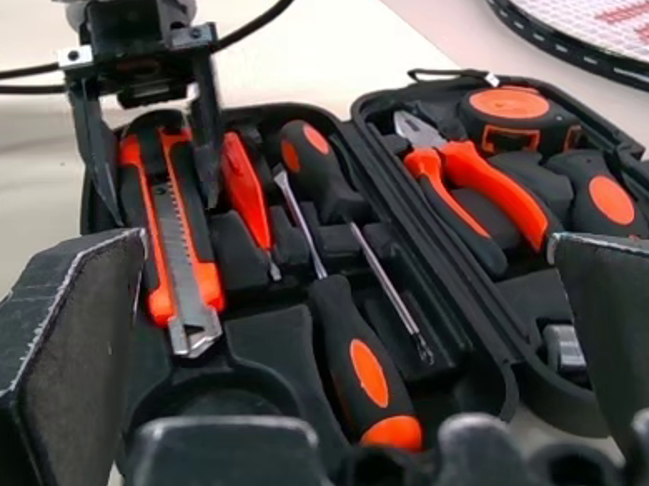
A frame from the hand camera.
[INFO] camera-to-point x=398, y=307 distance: 0.269 m
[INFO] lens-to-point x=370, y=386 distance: 0.231 m
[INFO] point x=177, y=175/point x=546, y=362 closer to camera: point x=546, y=362
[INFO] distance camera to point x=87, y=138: 0.292 m
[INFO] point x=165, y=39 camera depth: 0.277 m
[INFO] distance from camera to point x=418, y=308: 0.277 m
